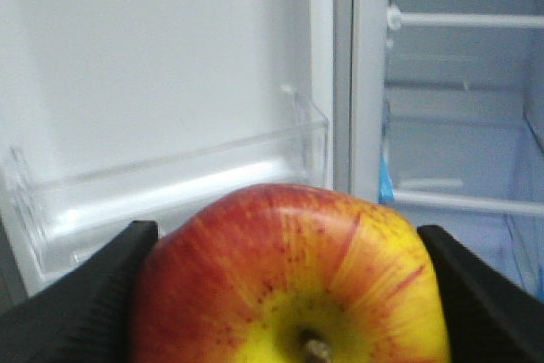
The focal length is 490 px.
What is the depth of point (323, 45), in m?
0.485
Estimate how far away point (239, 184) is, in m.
0.501
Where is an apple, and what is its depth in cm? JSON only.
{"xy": [291, 285], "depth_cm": 8.9}
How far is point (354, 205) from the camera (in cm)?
9.6
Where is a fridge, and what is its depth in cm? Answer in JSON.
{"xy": [408, 62], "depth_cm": 106.4}
